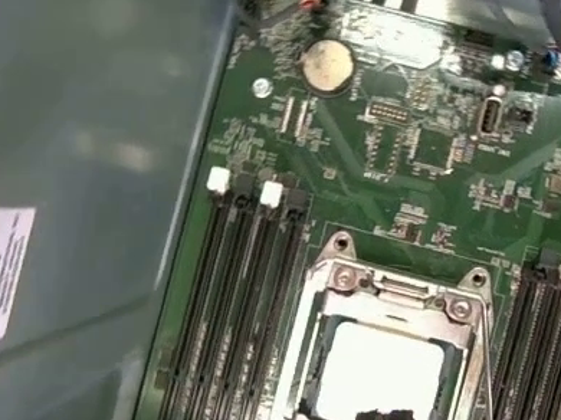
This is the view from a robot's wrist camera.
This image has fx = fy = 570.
Can the hand, opened 0.011 m, get around the coin cell battery?
no

If I'm looking through this camera, how far away is the motherboard? Round it.
0.23 m.

